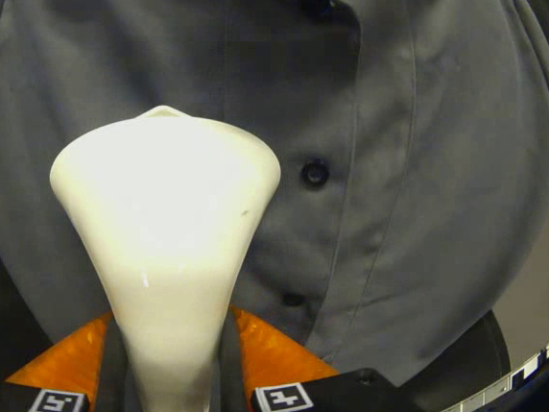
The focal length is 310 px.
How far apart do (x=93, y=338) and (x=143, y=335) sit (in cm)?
2.0

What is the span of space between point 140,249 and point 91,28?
0.139 meters

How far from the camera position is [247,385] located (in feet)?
0.268

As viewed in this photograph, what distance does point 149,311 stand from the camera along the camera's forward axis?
4.18 inches

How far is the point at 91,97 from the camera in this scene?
0.432ft

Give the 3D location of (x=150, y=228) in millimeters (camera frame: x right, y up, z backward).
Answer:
(-46, -10, -108)

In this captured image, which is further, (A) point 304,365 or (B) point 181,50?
(B) point 181,50

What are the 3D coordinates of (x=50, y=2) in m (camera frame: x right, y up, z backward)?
(-0.120, 0.141, -0.106)

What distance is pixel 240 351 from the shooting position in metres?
0.102

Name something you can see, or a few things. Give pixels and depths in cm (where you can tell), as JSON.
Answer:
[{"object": "grey shirt", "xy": [413, 143]}, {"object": "garment steamer", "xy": [165, 230], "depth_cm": 11.0}]

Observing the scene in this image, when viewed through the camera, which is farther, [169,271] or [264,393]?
[169,271]

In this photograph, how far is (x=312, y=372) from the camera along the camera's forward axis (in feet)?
0.296

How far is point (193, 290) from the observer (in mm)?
112

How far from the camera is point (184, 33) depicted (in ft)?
0.420

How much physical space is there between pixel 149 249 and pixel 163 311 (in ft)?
0.095

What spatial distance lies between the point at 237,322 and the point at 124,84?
146 mm

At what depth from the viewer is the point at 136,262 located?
10.6 centimetres
